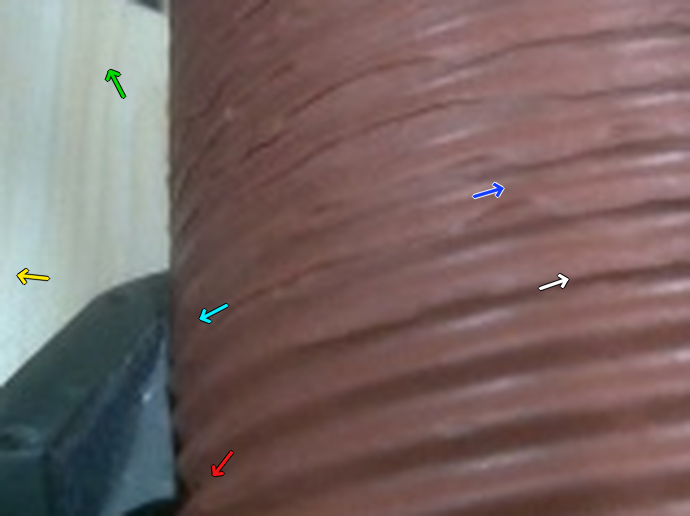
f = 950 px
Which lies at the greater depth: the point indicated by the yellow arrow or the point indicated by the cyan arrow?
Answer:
the point indicated by the yellow arrow
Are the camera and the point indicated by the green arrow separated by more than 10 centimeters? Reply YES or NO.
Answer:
YES
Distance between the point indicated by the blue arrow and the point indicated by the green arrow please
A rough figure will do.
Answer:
~21 centimeters
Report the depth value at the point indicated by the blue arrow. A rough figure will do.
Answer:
~6 centimeters
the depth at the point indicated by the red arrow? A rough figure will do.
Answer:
~7 centimeters
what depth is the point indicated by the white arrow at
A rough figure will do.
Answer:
~5 centimeters
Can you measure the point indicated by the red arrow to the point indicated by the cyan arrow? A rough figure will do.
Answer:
~1 centimeter
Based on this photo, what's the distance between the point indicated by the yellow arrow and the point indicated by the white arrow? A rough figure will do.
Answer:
~17 centimeters
